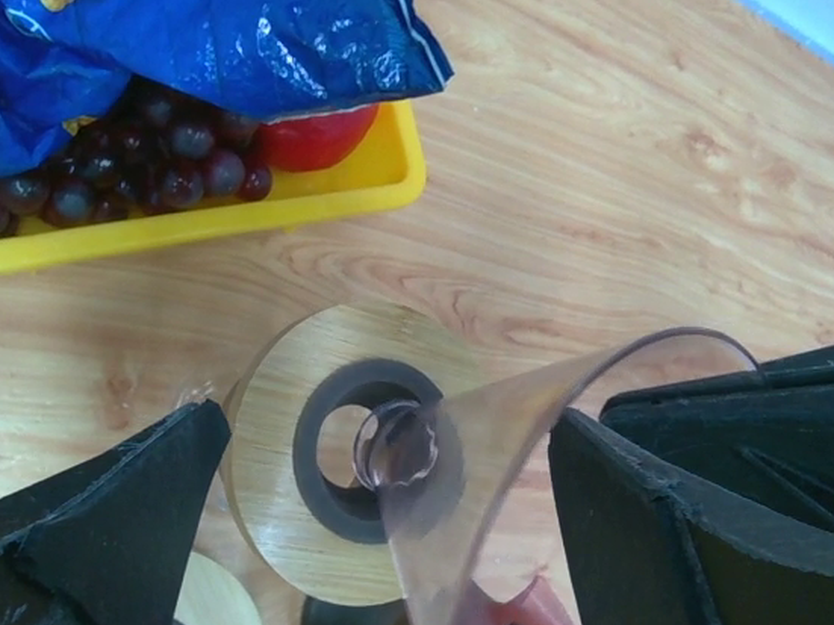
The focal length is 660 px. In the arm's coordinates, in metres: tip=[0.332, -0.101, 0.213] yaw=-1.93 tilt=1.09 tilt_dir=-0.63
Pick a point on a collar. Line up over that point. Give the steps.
Collar: at (276, 503)
Spot straight below the gripper: (289, 420)
Error right in the picture ≈ -0.003 m
Error up in the picture ≈ -0.024 m
Picture right, in the arm's axes = (cos(yaw), sin(yaw)) = (cos(-1.93), sin(-1.93)) = (-0.352, -0.936)
Picture up, in the arm's axes = (-sin(yaw), cos(yaw)) = (0.936, -0.352)
Move = error right × picture right + error up × picture up = -0.003 × (-0.352, -0.936) + (-0.024) × (0.936, -0.352) = (-0.021, 0.011) m
Goal = tip + move = (0.332, -0.101) + (-0.021, 0.011) = (0.311, -0.090) m
Distance to move = √((-0.021)² + 0.011²) = 0.024 m
Lined up already (within 0.02 m)? 0.024 ≥ 0.02, so no
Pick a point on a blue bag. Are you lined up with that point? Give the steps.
Blue bag: at (34, 49)
Spot straight below the gripper: (289, 420)
Error right in the picture ≈ -0.080 m
Error up in the picture ≈ 0.126 m
Picture right, in the arm's axes = (cos(yaw), sin(yaw)) = (cos(-1.93), sin(-1.93)) = (-0.352, -0.936)
Picture up, in the arm's axes = (-sin(yaw), cos(yaw)) = (0.936, -0.352)
Move = error right × picture right + error up × picture up = -0.080 × (-0.352, -0.936) + 0.126 × (0.936, -0.352) = (0.146, 0.031) m
Goal = tip + move = (0.332, -0.101) + (0.146, 0.031) = (0.478, -0.070) m
Distance to move = √(0.146² + 0.031²) = 0.149 m
Lined up (within 0.02 m)? 0.149 ≥ 0.02, so no
